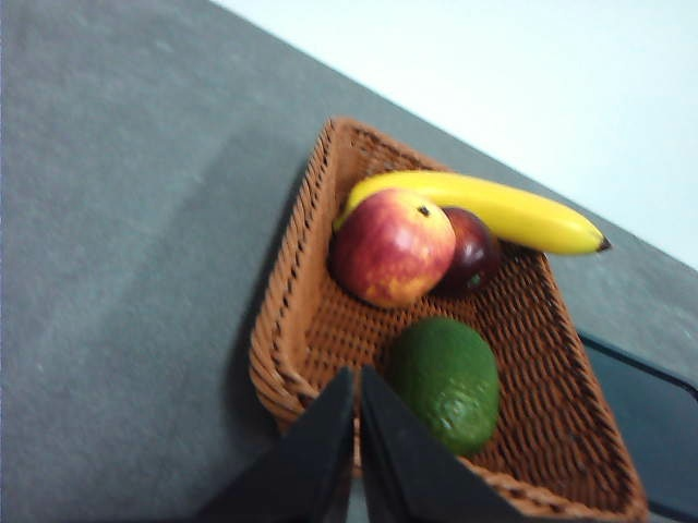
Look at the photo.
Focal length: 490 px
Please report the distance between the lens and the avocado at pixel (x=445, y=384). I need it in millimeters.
233 mm
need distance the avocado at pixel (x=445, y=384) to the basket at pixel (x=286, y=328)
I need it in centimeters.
8.7 cm
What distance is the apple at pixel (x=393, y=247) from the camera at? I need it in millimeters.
281 mm
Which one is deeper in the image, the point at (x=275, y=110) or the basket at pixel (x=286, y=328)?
the point at (x=275, y=110)
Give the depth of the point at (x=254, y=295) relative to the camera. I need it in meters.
0.288 m
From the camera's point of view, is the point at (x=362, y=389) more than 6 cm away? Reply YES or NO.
YES
